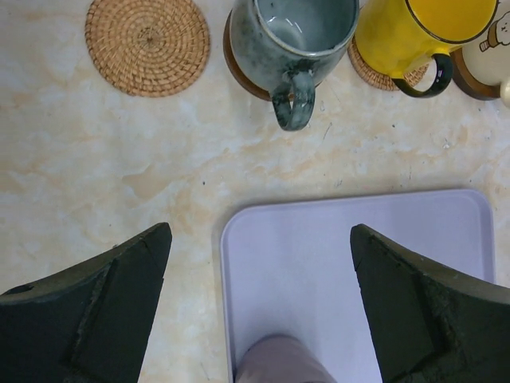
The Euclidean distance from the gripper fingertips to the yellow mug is 21.7 centimetres.
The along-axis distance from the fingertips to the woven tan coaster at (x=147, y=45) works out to 19.6 centimetres.
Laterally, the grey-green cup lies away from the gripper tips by 1.9 centimetres to the right.
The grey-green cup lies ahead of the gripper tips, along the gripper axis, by 13.4 centimetres.
